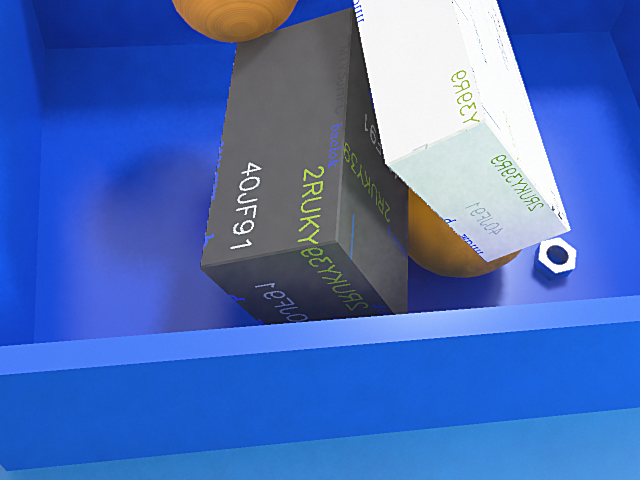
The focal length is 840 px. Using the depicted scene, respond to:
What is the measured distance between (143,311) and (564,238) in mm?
234

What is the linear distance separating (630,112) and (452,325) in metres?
0.28

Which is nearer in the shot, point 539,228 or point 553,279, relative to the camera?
point 539,228

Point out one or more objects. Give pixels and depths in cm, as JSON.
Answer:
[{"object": "box", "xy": [306, 183], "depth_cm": 33.0}]

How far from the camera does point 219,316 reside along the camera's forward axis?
1.396ft

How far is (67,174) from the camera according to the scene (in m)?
0.46

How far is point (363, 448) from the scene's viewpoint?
15.83 inches

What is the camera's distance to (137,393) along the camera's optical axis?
1.029 ft

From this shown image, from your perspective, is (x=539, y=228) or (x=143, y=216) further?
(x=143, y=216)

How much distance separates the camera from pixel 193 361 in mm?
292

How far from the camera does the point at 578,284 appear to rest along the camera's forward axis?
455 millimetres

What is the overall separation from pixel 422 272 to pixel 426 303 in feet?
0.06

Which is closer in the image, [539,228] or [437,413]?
[539,228]

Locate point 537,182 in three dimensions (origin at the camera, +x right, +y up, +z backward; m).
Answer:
(0.085, 0.023, -0.327)

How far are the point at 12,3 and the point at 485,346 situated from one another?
0.28 meters

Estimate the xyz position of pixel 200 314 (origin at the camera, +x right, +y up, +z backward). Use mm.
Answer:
(-61, -38, -425)

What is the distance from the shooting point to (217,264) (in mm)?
329

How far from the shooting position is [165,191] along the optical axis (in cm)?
45.9
